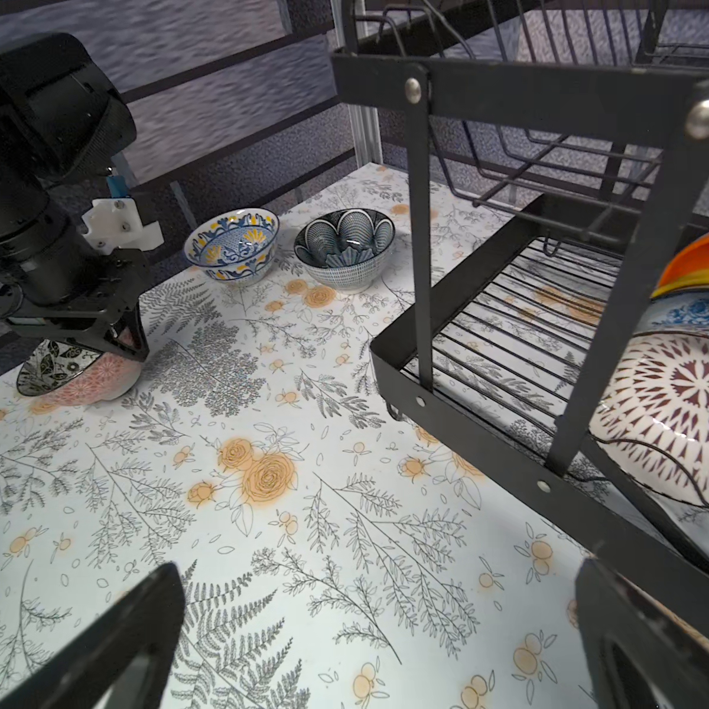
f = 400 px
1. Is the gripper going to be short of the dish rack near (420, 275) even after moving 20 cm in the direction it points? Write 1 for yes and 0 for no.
0
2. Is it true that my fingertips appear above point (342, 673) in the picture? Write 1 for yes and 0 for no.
1
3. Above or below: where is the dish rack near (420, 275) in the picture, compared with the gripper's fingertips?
above
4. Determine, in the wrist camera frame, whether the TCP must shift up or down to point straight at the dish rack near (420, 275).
up
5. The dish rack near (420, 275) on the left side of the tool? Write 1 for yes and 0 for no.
0
